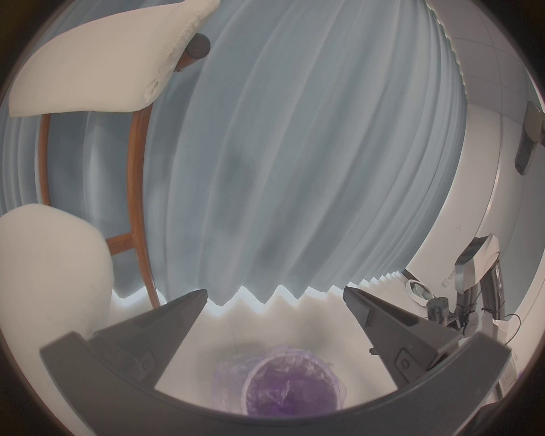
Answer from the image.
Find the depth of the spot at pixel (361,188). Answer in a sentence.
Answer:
The range from the camera to the spot at pixel (361,188) is 51 cm.
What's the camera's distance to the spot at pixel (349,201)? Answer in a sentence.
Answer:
The z-distance from the camera to the spot at pixel (349,201) is 54 cm.
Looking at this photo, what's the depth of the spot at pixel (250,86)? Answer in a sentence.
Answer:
Along the camera's viewing axis, the spot at pixel (250,86) is 26 cm out.
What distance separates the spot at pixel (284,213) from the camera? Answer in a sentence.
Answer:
Relative to the camera, the spot at pixel (284,213) sits at a depth of 50 cm.
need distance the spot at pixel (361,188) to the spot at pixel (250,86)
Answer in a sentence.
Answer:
In the real scene, the spot at pixel (361,188) and the spot at pixel (250,86) are separated by 50 cm, point to point.
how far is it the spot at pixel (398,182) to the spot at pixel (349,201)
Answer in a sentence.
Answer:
The direct distance between the spot at pixel (398,182) and the spot at pixel (349,201) works out to 32 cm.
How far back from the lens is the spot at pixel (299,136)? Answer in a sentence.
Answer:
The range from the camera to the spot at pixel (299,136) is 37 cm.
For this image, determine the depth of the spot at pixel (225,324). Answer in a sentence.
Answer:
The spot at pixel (225,324) has a depth from the camera of 49 cm.
